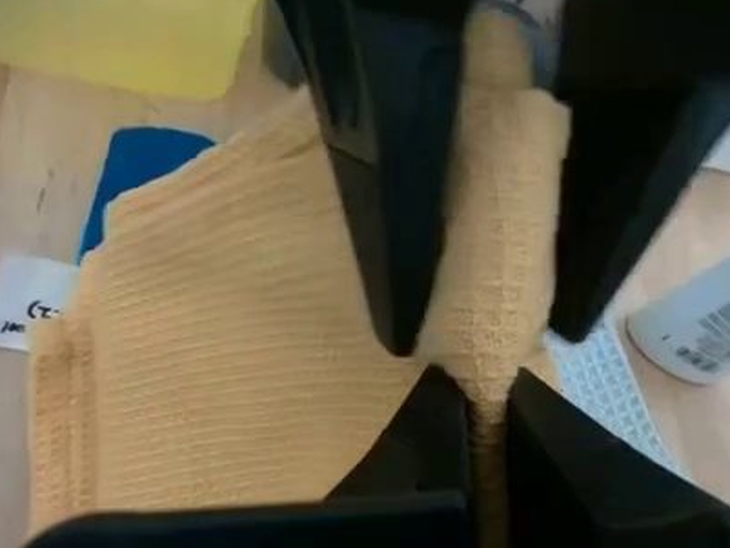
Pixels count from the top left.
The distance from the camera to the point at (461, 272) comes out to 4 inches.
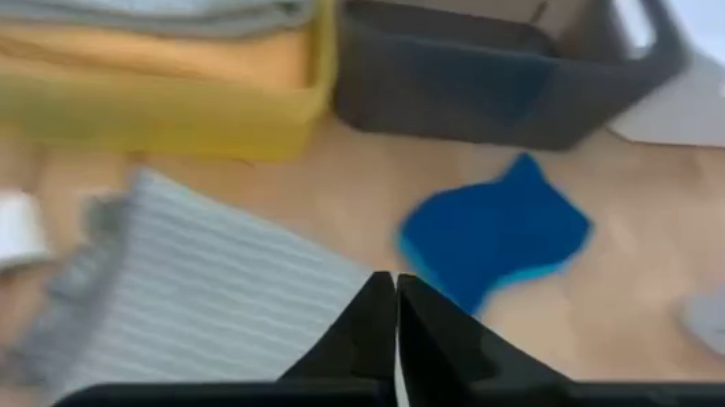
The distance from the camera to the point at (151, 242) comes out to 9 inches.
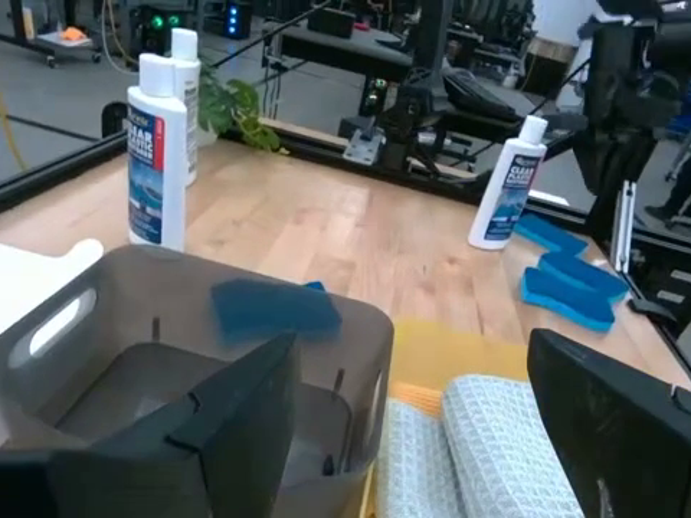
The distance from the camera to the point at (395, 148) comes out to 30 inches.
